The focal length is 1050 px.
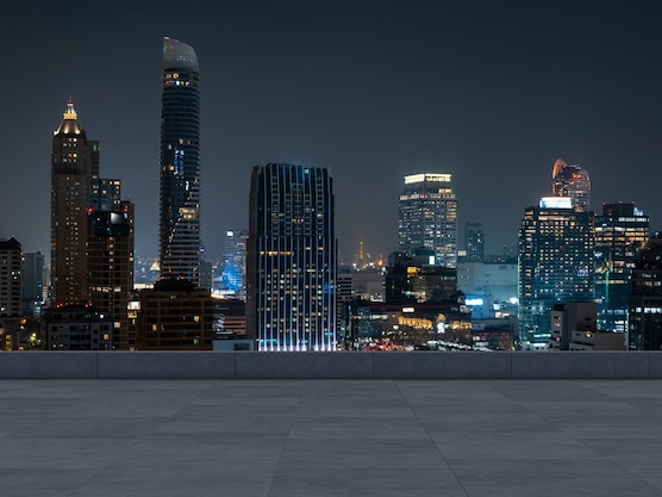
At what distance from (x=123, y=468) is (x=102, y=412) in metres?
5.86

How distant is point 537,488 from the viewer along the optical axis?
11474mm

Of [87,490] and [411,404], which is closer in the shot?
[87,490]

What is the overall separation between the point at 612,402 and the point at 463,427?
491 cm

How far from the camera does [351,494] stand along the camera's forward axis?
36.5 ft

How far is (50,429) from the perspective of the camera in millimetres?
16270

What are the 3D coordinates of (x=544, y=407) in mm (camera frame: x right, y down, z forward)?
(3959, 2934, 19373)

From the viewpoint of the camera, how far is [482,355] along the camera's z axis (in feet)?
80.6

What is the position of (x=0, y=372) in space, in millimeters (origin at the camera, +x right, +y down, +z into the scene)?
(-7867, 2949, 24958)

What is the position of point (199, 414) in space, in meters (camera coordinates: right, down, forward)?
(-2.28, 2.86, 18.12)

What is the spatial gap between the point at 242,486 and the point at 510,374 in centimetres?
1419

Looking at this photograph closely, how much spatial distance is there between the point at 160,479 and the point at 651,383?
1524 centimetres

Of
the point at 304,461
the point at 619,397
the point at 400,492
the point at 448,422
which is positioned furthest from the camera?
the point at 619,397

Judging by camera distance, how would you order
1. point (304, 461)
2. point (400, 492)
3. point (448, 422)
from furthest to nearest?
point (448, 422) → point (304, 461) → point (400, 492)

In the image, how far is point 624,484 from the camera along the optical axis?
463 inches

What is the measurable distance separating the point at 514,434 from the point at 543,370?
30.9 ft

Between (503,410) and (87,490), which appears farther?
(503,410)

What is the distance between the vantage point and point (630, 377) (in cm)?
2489

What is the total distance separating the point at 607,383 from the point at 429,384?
4.15 m

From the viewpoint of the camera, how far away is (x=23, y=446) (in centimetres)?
1463

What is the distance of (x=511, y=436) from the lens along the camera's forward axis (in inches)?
609

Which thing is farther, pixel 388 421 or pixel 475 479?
pixel 388 421

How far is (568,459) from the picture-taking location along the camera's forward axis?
13.4 m
